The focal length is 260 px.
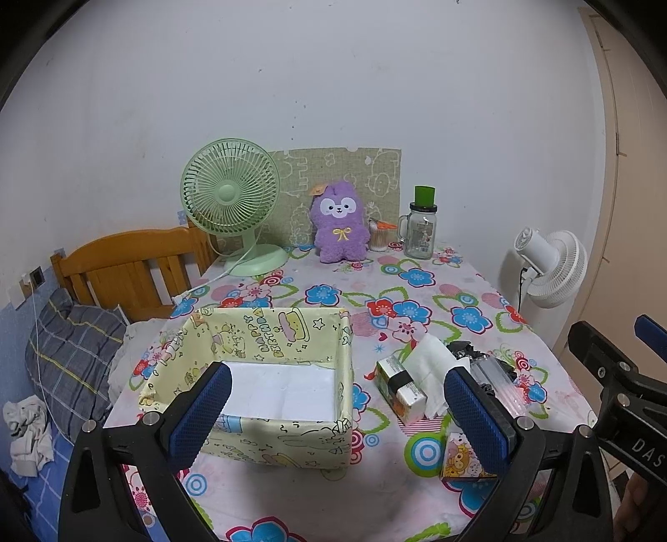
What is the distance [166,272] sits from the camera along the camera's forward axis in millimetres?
734

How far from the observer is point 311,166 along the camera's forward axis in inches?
25.61

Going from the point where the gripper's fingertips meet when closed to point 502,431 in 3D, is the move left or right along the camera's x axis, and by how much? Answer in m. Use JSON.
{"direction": "right", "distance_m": 0.053}

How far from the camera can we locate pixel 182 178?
42.6 centimetres

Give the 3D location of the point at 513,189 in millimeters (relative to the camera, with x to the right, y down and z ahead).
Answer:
(621, -354, 687)

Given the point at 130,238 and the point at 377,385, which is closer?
the point at 377,385

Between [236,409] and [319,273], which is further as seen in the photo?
[319,273]

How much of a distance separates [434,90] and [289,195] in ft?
1.780

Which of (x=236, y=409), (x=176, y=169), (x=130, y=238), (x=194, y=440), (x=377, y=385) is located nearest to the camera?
(x=194, y=440)

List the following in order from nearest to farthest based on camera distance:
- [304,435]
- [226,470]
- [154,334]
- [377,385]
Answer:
[304,435] < [226,470] < [377,385] < [154,334]

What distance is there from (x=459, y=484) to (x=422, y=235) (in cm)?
55.8

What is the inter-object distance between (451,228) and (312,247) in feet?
1.476

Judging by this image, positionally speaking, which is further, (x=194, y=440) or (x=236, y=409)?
(x=236, y=409)

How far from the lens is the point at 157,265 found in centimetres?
73.2

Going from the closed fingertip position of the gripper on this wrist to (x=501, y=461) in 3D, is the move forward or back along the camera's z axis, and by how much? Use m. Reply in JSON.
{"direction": "back", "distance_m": 0.077}

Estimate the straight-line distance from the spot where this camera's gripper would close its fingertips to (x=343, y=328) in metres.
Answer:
0.133

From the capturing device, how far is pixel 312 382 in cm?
30.8

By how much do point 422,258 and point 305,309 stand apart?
453mm

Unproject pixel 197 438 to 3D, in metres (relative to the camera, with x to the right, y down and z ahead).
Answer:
(-0.050, 0.053, 0.071)

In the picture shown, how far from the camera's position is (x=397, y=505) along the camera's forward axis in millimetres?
175

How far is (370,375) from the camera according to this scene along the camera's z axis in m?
0.327

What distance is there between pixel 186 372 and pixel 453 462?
11.80 inches

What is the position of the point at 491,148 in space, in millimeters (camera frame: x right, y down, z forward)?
(500, -461, 620)

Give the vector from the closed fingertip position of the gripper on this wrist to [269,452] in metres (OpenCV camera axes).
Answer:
(-0.059, 0.106, 0.058)

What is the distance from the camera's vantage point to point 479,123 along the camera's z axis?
1.901 feet

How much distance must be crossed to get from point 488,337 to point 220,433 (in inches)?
16.06

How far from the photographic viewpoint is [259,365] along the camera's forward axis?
1.068ft
